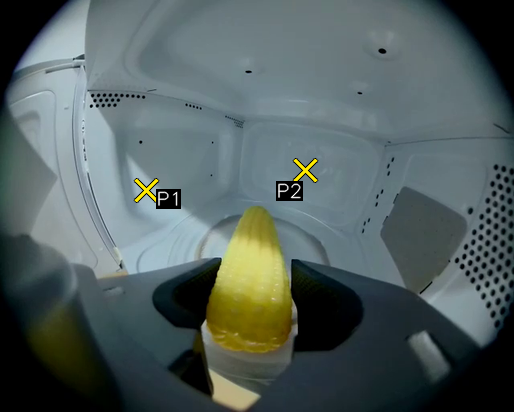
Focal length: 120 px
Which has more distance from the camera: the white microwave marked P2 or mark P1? white microwave marked P2
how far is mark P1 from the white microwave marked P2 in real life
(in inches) 10.4
